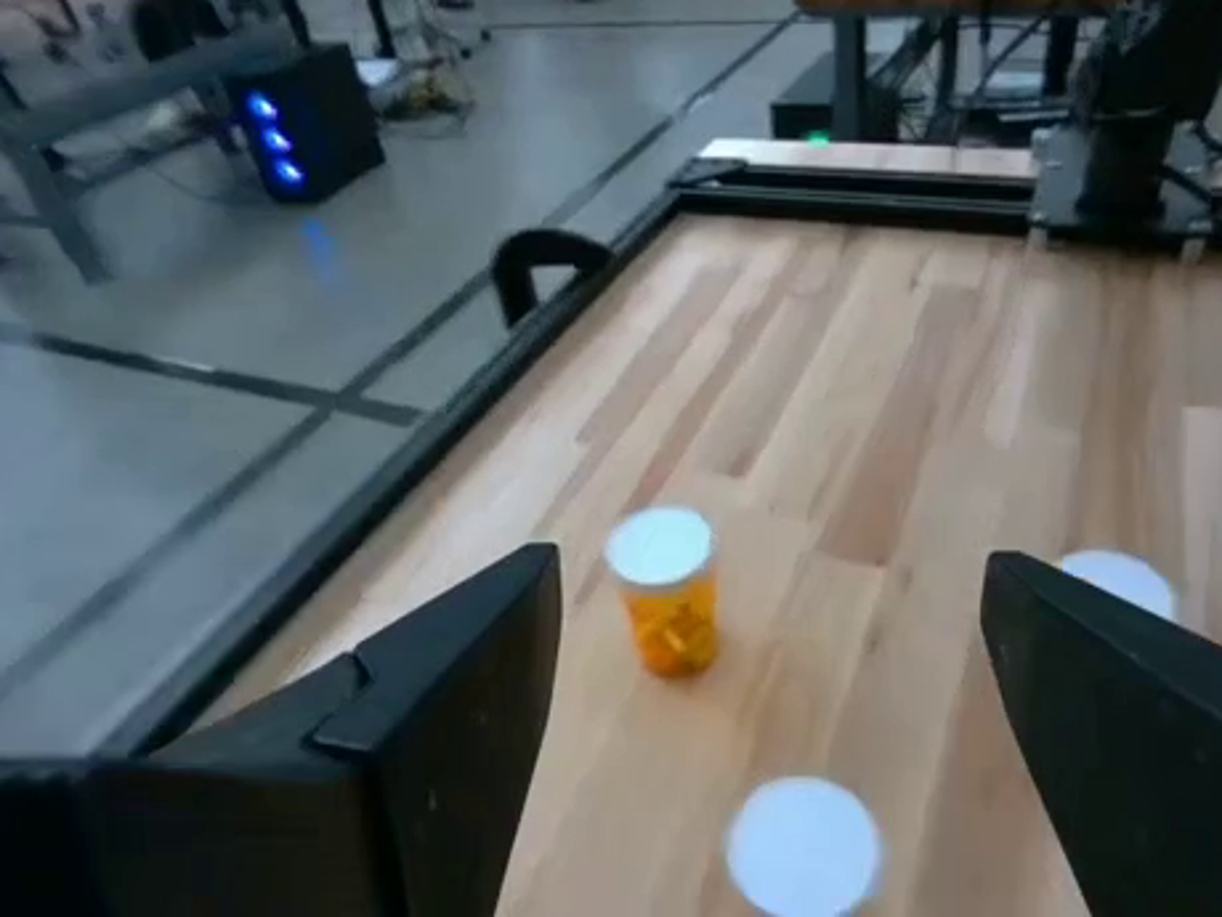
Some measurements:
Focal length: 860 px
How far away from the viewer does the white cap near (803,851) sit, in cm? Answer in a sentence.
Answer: The white cap near (803,851) is at a depth of 24.8cm.
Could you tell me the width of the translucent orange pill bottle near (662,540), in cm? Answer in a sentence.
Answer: The real width of the translucent orange pill bottle near (662,540) is roughly 3.9cm.
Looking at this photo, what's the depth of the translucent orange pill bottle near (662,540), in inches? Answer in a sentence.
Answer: The camera sees the translucent orange pill bottle near (662,540) at a depth of 14.0in.
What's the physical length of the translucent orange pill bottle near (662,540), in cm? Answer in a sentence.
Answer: Measured end to end, the translucent orange pill bottle near (662,540) is approximately 7.4cm.
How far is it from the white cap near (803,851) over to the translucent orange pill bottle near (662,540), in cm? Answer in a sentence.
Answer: Measured in 3D, the distance from the white cap near (803,851) to the translucent orange pill bottle near (662,540) is 14.1cm.
